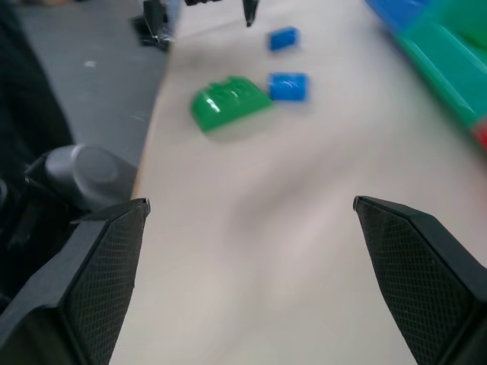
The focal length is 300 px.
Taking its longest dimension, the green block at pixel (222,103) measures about 2.3 inches.
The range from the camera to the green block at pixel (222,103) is 9.3 inches.
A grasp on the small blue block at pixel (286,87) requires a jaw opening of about 1.2 inches.
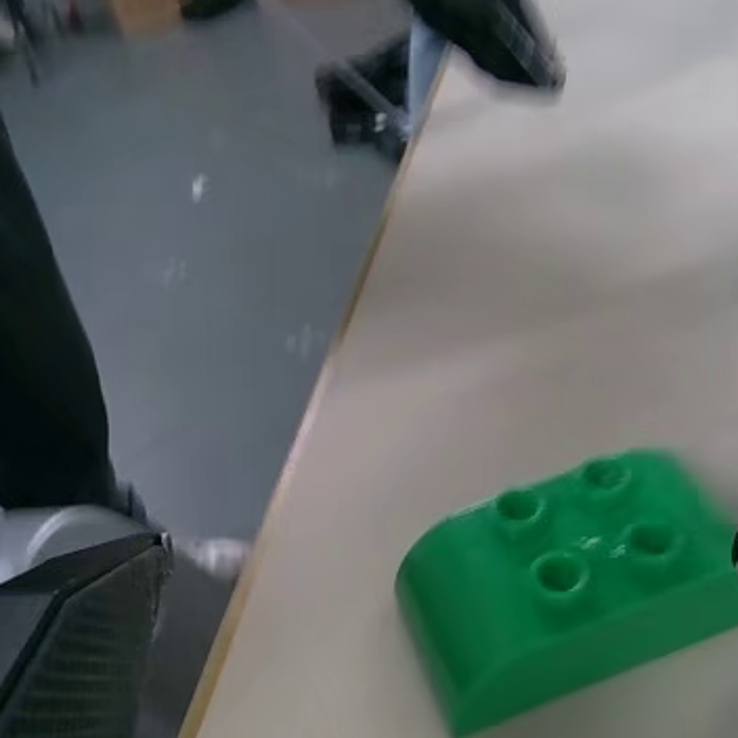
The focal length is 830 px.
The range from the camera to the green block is 5.0 inches.
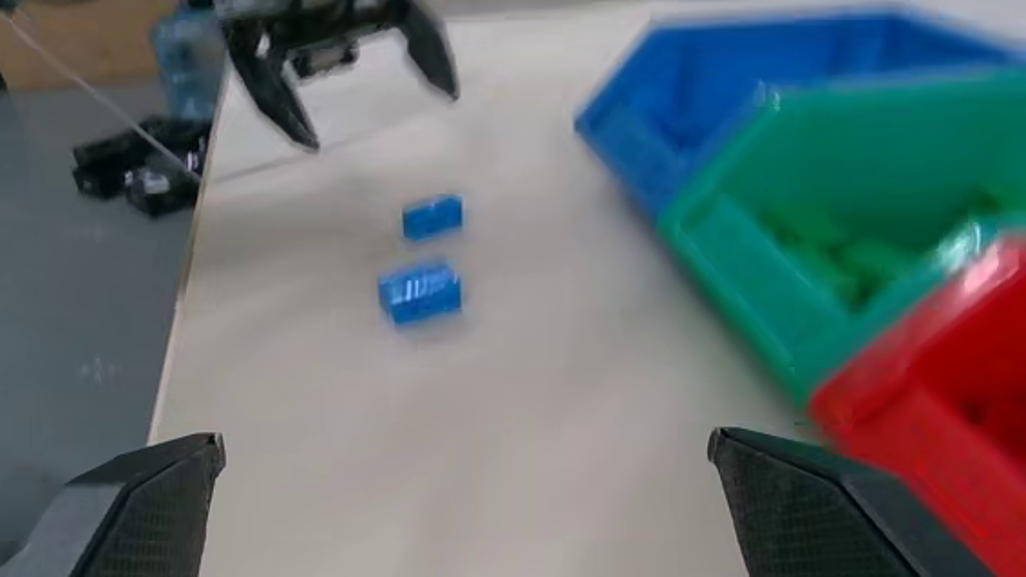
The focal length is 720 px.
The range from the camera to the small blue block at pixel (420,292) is 11.8 inches.
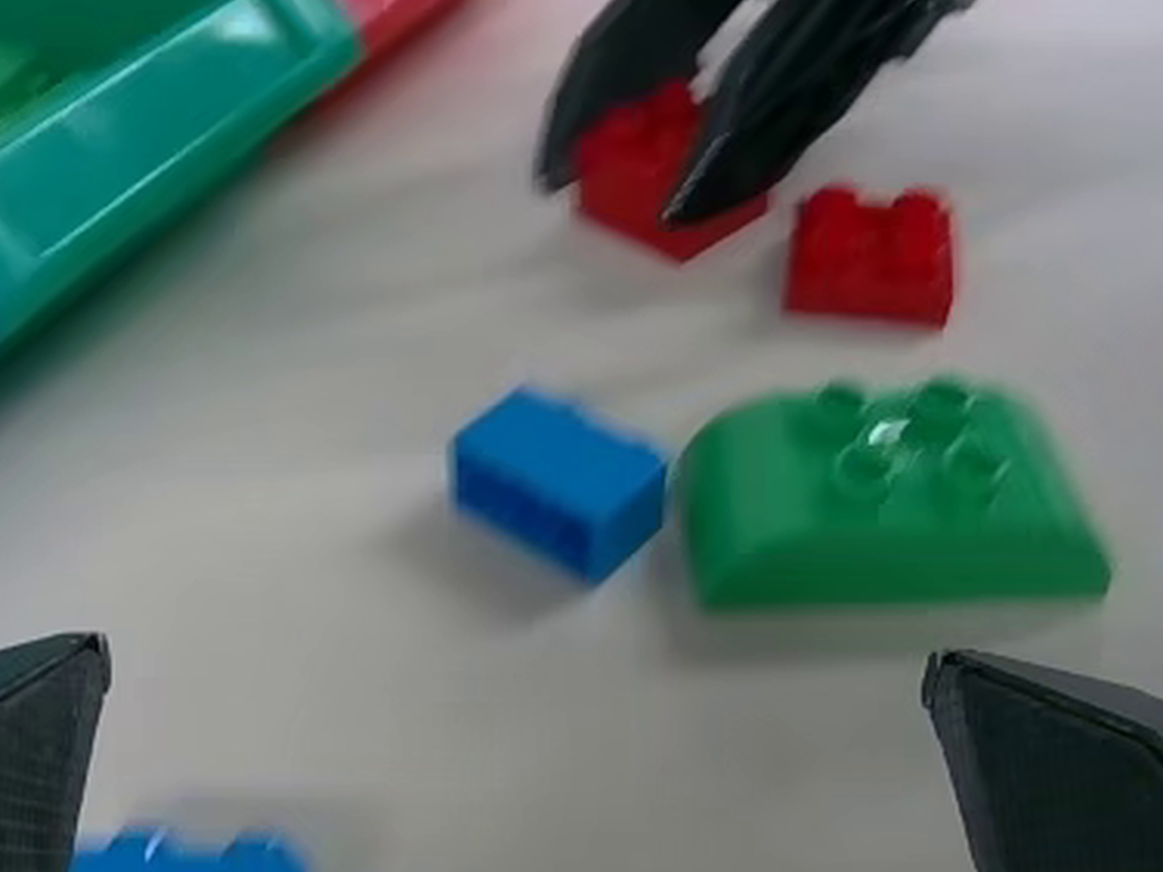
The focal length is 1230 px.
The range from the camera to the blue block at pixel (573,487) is 7.7 inches.
